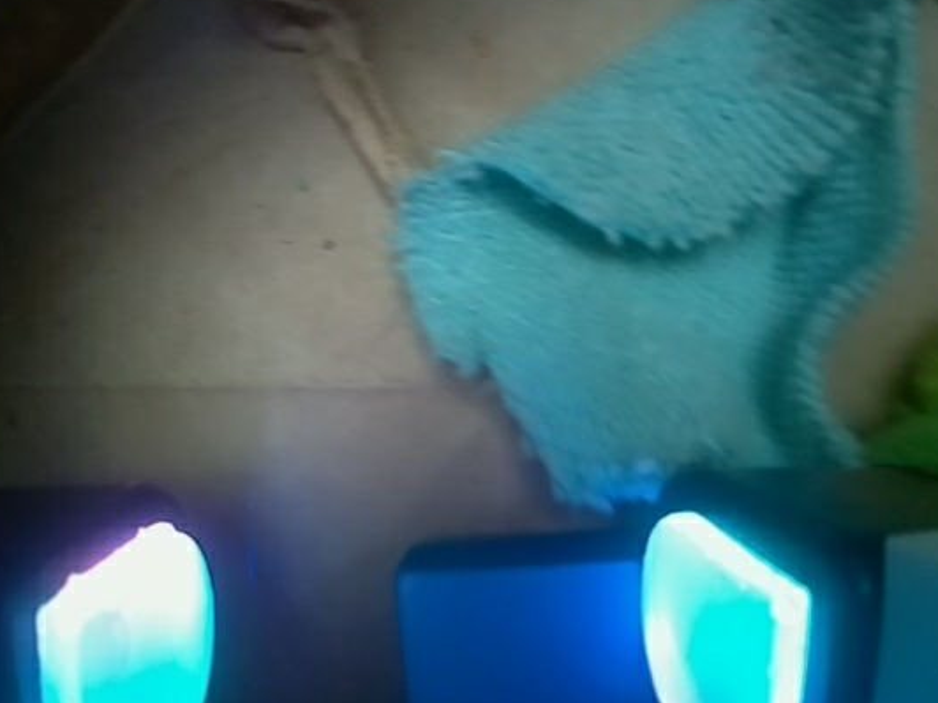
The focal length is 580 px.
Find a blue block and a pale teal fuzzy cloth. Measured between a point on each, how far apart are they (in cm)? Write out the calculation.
Blue block: pixel (526, 638), depth ≈ 8.5 cm
Pale teal fuzzy cloth: pixel (676, 275), depth ≈ 9.4 cm
Gap in the image plane ≈ 6.1 cm
Depth gap = 9.4 - 8.5 = 0.9 cm
Straight-line distance = √(gap in the image plane² + depth gap²) = √(6.1² + 0.9²) = 6.2 cm
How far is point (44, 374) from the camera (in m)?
0.11
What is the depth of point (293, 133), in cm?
11.1
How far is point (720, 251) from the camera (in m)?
0.09
